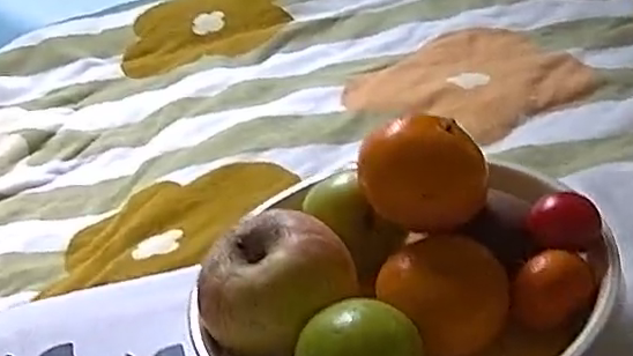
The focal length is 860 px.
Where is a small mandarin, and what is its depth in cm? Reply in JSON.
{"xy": [551, 287], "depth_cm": 37.1}
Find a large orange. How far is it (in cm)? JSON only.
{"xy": [422, 171], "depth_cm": 37.8}
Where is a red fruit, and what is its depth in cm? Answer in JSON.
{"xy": [563, 221], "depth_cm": 38.9}
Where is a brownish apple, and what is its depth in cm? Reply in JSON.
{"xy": [274, 281], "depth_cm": 36.3}
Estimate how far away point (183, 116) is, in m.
1.066
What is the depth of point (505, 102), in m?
0.950
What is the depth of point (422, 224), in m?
0.385
